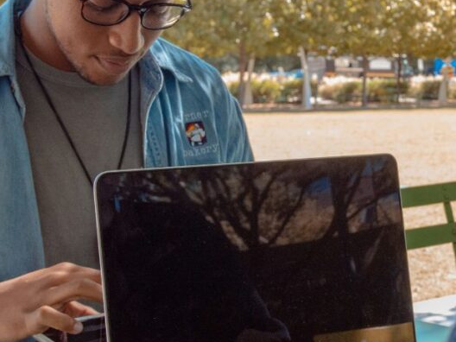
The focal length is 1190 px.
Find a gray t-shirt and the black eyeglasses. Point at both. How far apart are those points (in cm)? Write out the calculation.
Gray t-shirt: at (61, 161), depth ≈ 127.8 cm
Black eyeglasses: at (120, 8), depth ≈ 123.5 cm
Difference across the image ≈ 17.3 cm
Depth difference = 127.8 - 123.5 = 4.3 cm
Straight-line distance = √(difference across the image² + depth difference²) = √(17.3² + 4.3²) = 17.8 cm
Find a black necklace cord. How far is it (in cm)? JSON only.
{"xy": [57, 114], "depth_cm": 129.1}
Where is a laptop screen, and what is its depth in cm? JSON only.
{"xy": [249, 277], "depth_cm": 95.3}
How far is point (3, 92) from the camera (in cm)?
122.1
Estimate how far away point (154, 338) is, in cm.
91.7
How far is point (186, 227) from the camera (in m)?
0.933
